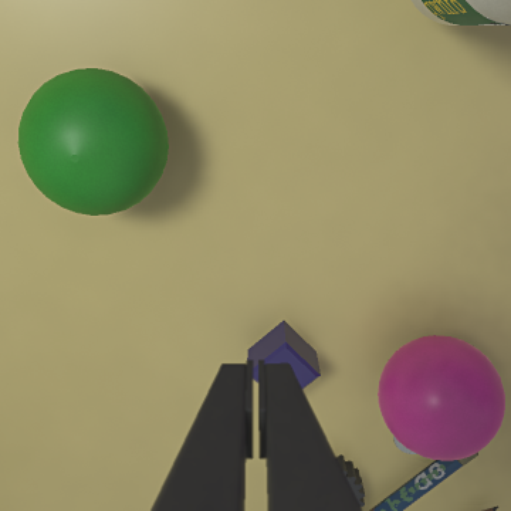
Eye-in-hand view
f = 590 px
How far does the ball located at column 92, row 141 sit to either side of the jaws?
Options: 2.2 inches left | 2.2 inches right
2.2 inches left
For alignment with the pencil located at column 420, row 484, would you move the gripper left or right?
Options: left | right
right
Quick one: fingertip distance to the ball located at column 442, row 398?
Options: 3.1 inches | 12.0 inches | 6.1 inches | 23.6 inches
6.1 inches
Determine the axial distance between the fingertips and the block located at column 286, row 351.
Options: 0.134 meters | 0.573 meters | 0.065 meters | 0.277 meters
0.134 meters
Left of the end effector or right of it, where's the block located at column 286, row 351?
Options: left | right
right
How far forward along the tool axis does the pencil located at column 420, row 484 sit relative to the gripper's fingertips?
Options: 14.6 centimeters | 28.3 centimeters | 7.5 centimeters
14.6 centimeters
